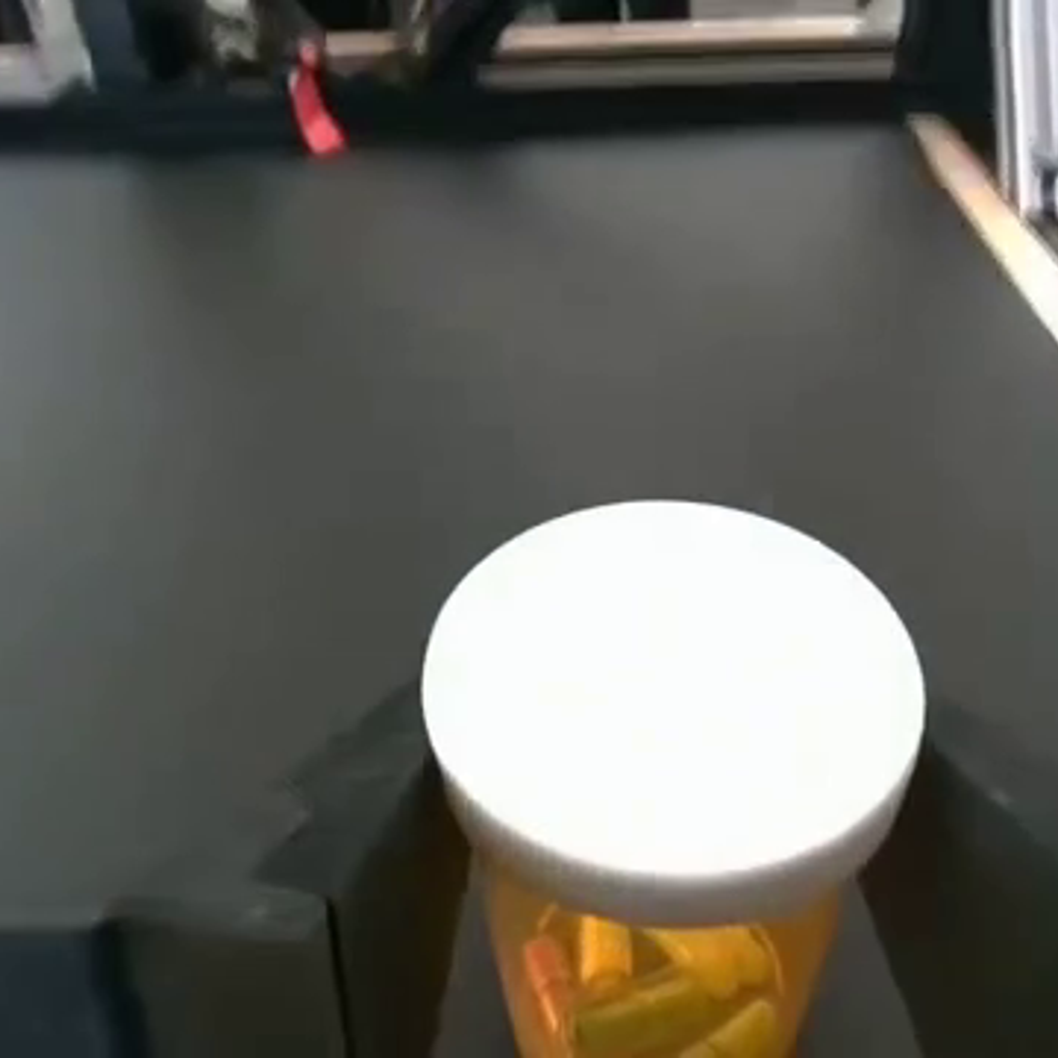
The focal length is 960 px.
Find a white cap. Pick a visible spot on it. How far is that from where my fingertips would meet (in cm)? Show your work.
Where the fingertips would meet: pixel (658, 704), depth ~ 11.0 cm
White cap: pixel (674, 695), depth ~ 8.3 cm
Forward = object depth - fingertip depth = 8.3 - 11.0 = -2.7 cm
Right of the fingertips ~ -0.1 cm
Down from the fingertips ~ -0.5 cm
Total distance = sqrt(forward**2 + right**2 + down**2) = sqrt((-2.7)**2 + (-0.1)**2 + (-0.5)**2) = 2.7 cm
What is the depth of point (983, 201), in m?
0.339
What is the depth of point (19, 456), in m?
0.240
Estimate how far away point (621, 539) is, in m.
0.098
